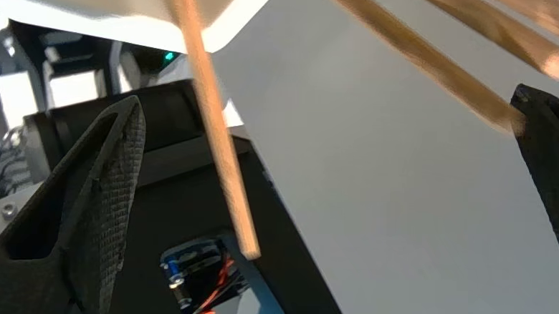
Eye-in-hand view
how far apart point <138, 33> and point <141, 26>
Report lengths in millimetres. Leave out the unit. 3
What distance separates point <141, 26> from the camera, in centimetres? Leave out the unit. 14.4
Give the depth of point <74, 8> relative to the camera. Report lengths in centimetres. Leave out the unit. 12.3
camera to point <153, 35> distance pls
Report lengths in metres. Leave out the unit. 0.150
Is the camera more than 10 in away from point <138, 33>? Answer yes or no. No.
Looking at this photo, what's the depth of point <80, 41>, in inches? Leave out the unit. 25.8
